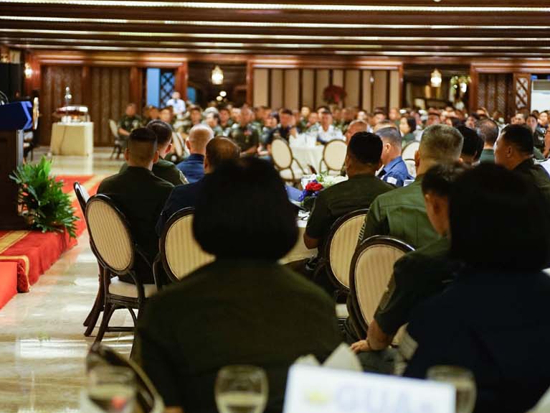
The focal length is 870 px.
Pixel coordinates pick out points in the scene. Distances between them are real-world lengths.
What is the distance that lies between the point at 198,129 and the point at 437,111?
47.5ft

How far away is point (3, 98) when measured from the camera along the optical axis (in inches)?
344

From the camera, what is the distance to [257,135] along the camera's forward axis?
12.5 meters

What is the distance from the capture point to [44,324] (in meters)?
5.62

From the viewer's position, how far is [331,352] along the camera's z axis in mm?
2060

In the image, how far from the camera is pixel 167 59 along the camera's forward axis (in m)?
23.3

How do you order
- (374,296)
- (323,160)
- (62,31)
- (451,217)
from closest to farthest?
1. (451,217)
2. (374,296)
3. (323,160)
4. (62,31)

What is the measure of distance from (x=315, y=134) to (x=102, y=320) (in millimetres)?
9620

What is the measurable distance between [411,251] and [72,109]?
60.5ft

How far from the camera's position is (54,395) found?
4.27 metres

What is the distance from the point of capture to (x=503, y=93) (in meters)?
25.5

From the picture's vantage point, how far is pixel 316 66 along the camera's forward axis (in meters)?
23.5

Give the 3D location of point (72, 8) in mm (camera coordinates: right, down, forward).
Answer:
(-2955, -2871, 12413)

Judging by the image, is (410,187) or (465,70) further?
(465,70)

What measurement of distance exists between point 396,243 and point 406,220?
299 mm

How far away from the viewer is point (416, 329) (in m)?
1.95

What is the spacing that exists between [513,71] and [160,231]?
21.6 meters

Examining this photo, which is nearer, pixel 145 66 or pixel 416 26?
pixel 416 26

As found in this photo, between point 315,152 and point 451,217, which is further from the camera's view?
point 315,152

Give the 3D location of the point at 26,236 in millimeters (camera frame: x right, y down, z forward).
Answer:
(-2205, 268, 7636)

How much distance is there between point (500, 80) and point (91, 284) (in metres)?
20.6

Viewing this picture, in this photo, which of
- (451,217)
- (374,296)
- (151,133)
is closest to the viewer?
(451,217)

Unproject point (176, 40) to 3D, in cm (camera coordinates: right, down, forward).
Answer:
(-210, -351, 1819)
